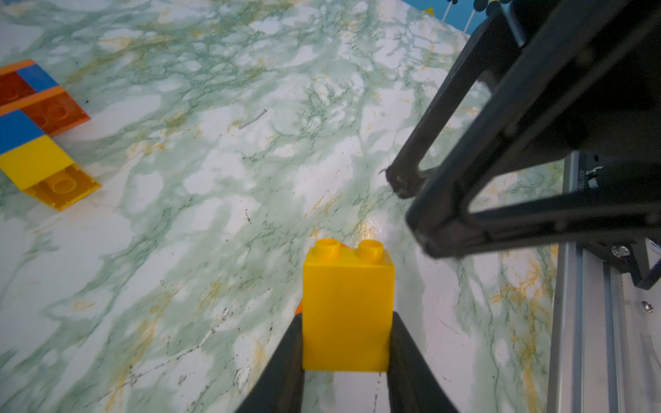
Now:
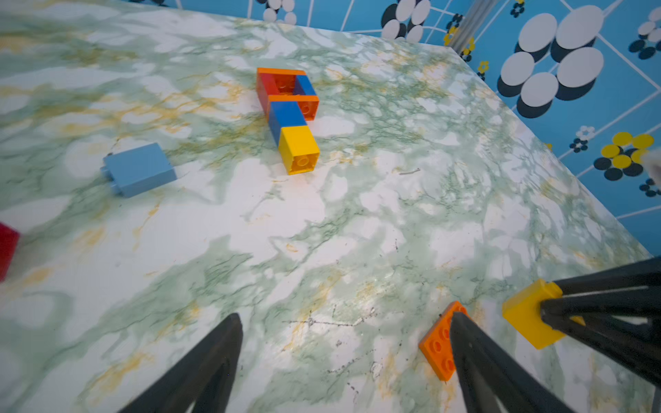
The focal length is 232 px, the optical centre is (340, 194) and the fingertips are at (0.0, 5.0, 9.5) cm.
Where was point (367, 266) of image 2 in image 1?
[210, 263]
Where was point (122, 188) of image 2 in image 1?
out of view
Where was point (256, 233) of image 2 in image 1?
[18, 315]
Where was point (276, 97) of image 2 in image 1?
out of view
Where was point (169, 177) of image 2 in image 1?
out of view
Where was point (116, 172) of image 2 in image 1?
out of view
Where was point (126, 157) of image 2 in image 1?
out of view
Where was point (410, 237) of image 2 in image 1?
[266, 196]
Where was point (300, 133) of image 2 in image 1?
[28, 153]
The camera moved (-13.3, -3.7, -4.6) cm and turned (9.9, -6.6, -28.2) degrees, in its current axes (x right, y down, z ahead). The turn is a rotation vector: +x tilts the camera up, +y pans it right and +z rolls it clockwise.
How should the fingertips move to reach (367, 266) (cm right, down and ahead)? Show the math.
Same point in image 1: (210, 263)
Lens distortion: small
Corrected for the turn = (210, 263) rotated by (-9.9, 6.6, 28.2) degrees = (212, 238)
Disparity in x = 212 - 367 = -155 px
Pixels from centre = 212 - 340 = -128 px
Depth = (focal length * move right - pixels from centre * move ahead) / disparity = (232 * (-13.3) - (-128) * (-4.6)) / (-155) = (-3085.6 - 588.8) / (-155) = -3674.4 / (-155) = 23.7 cm
Right of the camera ~ 2.8 cm
Down from the camera ~ 6.9 cm
From the fingertips = (right, down, depth) - fingertips = (2.8, 6.9, 23.7) - (0.0, 5.0, 9.5) = (2.8, 1.9, 14.2) cm
Between the fingers? no
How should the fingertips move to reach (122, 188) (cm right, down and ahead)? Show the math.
Same point in image 1: out of view, so can't triangulate
Depth by eye ~ 18.5 cm
Right of the camera ~ -17.6 cm
Down from the camera ~ -0.4 cm
From the fingertips = (right, down, depth) - fingertips = (-17.6, -0.4, 18.5) - (0.0, 5.0, 9.5) = (-17.6, -5.4, 9.0) cm
Between the fingers? no
